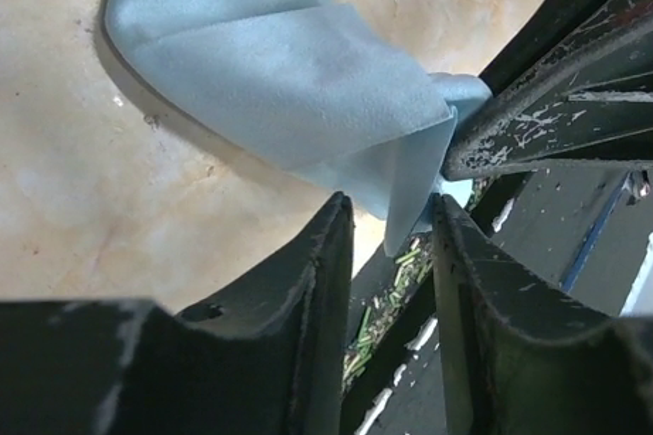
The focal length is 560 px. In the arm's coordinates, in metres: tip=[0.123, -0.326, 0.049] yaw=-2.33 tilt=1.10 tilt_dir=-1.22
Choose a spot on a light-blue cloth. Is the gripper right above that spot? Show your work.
Light-blue cloth: at (233, 29)
Where the gripper would land: (393, 208)
Offset right in the picture ≈ -0.039 m
Offset up in the picture ≈ 0.046 m
Picture right, in the arm's axes = (cos(yaw), sin(yaw)) = (cos(-2.33), sin(-2.33)) = (-0.688, -0.725)
Picture up, in the arm's axes = (-sin(yaw), cos(yaw)) = (0.725, -0.688)
Move = offset right × picture right + offset up × picture up = -0.039 × (-0.688, -0.725) + 0.046 × (0.725, -0.688) = (0.060, -0.003) m
Goal = tip + move = (0.123, -0.326) + (0.060, -0.003) = (0.183, -0.329) m
Distance to move = √(0.060² + (-0.003)²) = 0.060 m
Lined up (within 0.02 m)? 0.060 ≥ 0.02, so no
